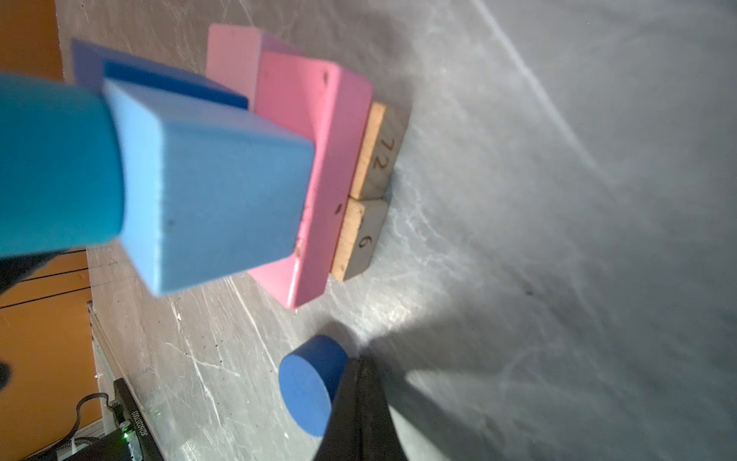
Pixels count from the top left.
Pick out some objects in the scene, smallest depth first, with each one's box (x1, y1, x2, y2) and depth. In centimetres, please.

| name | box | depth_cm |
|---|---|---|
| light blue block | [103, 80, 314, 295] | 4.5 |
| pink block | [249, 52, 373, 308] | 5.7 |
| small wooden block | [350, 102, 408, 200] | 7.0 |
| pink block | [206, 24, 301, 111] | 7.5 |
| small wooden block | [331, 198, 388, 282] | 7.6 |
| blue cylinder | [279, 335, 348, 437] | 9.5 |

